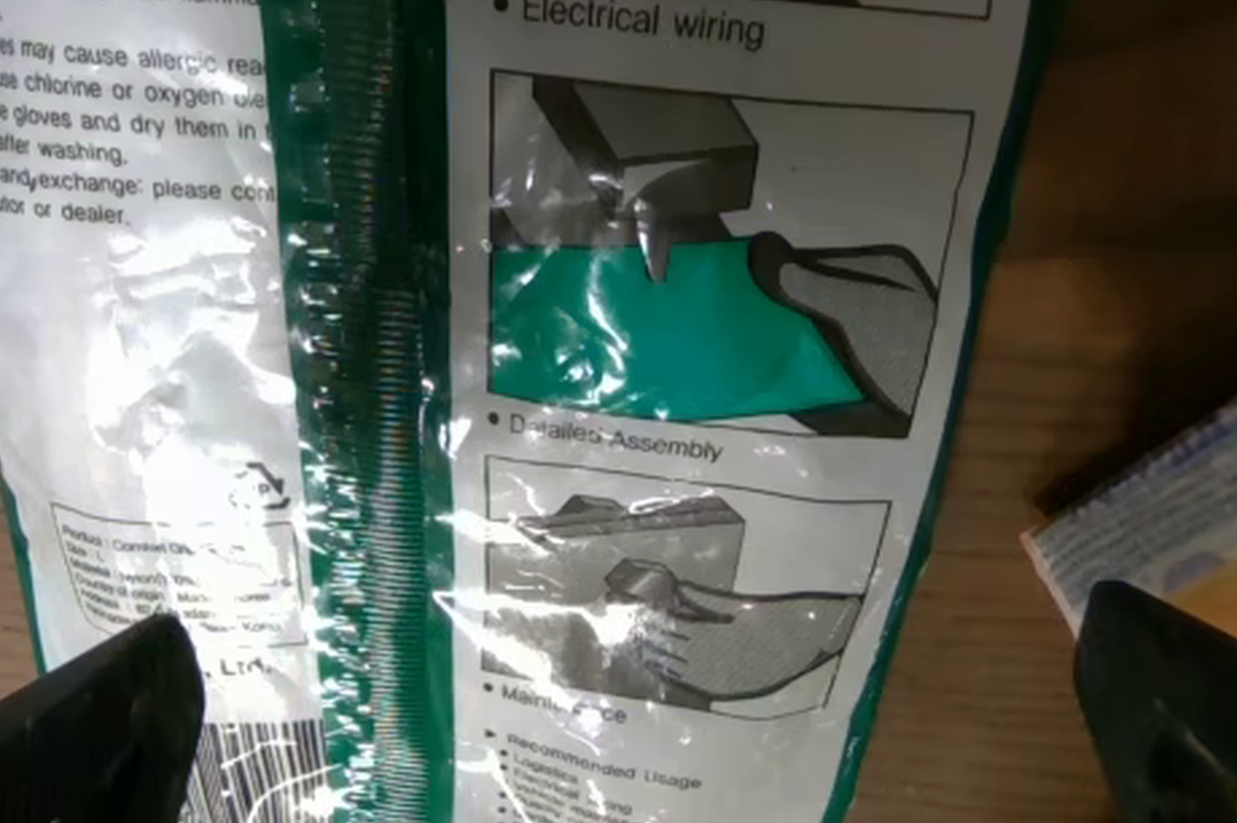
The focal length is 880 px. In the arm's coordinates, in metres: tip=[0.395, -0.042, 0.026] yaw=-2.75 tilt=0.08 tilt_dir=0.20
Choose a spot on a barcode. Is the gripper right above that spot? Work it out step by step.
Barcode: pixel (256, 778)
Where the gripper would land: (629, 555)
Error right in the picture ≈ -0.060 m
Error up in the picture ≈ -0.049 m
Picture right, in the arm's axes = (cos(yaw), sin(yaw)) = (cos(-2.75), sin(-2.75)) = (-0.924, -0.382)
Picture up, in the arm's axes = (-sin(yaw), cos(yaw)) = (0.382, -0.924)
Move = error right × picture right + error up × picture up = -0.060 × (-0.924, -0.382) + (-0.049) × (0.382, -0.924) = (0.037, 0.068) m
Goal = tip + move = (0.395, -0.042) + (0.037, 0.068) = (0.432, 0.026) m
Distance to move = √(0.037² + 0.068²) = 0.077 m
Lined up (within 0.02 m)? 0.077 ≥ 0.02, so no
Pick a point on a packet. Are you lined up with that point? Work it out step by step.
Packet: pixel (458, 270)
Where the gripper would land: (629, 555)
Error right in the picture ≈ -0.019 m
Error up in the picture ≈ 0.039 m
Picture right, in the arm's axes = (cos(yaw), sin(yaw)) = (cos(-2.75), sin(-2.75)) = (-0.924, -0.382)
Picture up, in the arm's axes = (-sin(yaw), cos(yaw)) = (0.382, -0.924)
Move = error right × picture right + error up × picture up = -0.019 × (-0.924, -0.382) + 0.039 × (0.382, -0.924) = (0.032, -0.029) m
Goal = tip + move = (0.395, -0.042) + (0.032, -0.029) = (0.427, -0.071) m
Distance to move = √(0.032² + (-0.029)²) = 0.043 m
Lined up (within 0.02 m)? 0.043 ≥ 0.02, so no
